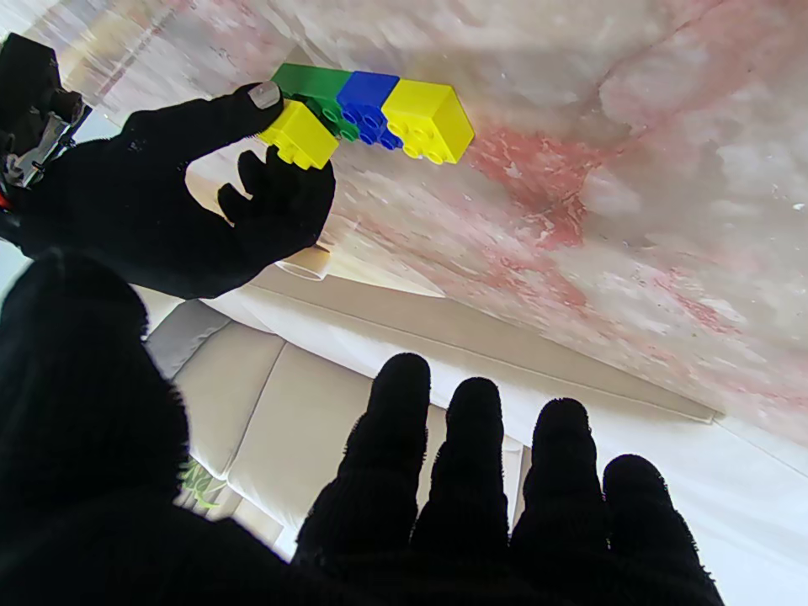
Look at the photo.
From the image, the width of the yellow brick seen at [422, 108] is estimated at 0.042m.
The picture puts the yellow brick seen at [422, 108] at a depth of 0.208m.
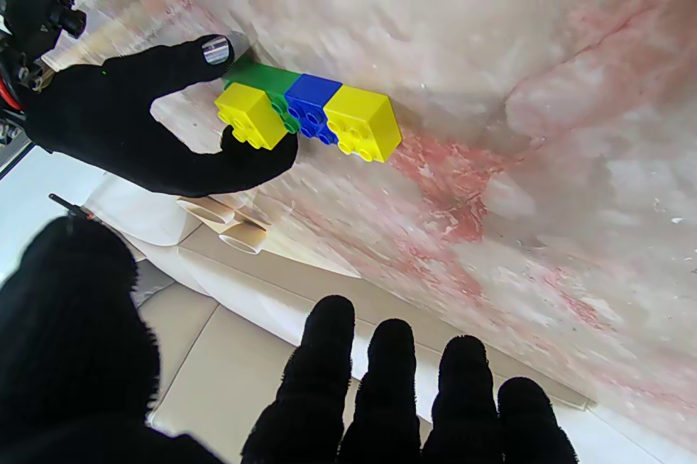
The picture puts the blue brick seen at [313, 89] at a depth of 0.217m.
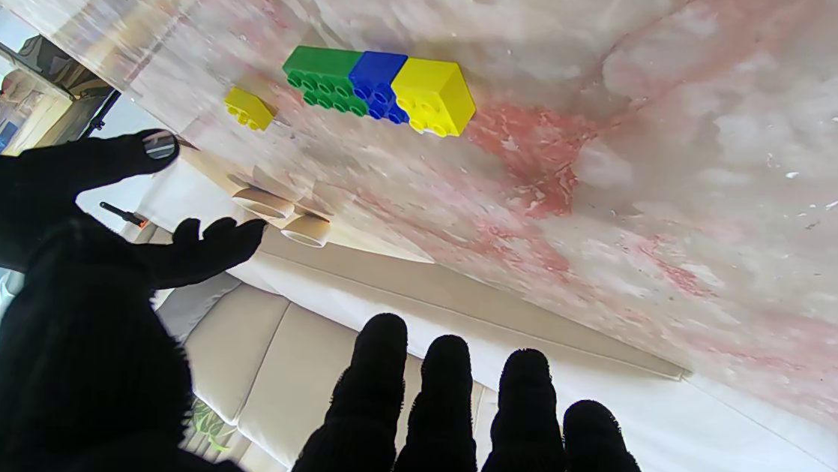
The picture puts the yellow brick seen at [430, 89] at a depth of 0.197m.
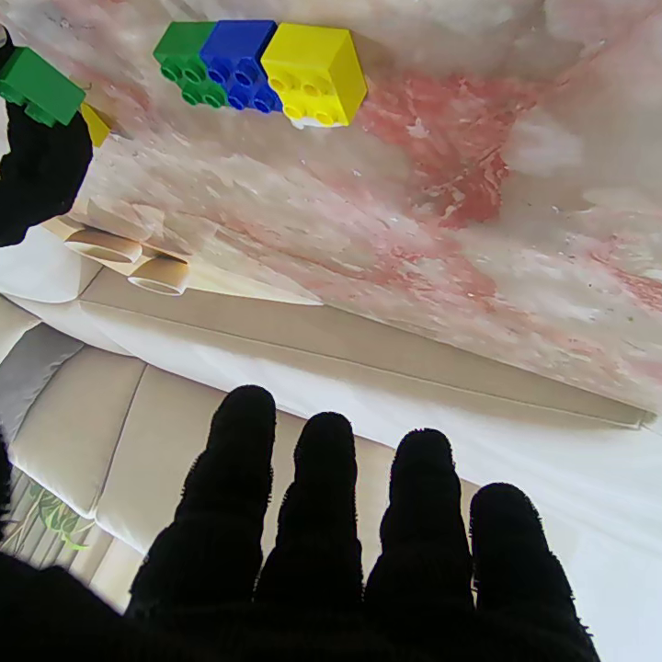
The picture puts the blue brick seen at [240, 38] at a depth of 0.206m.
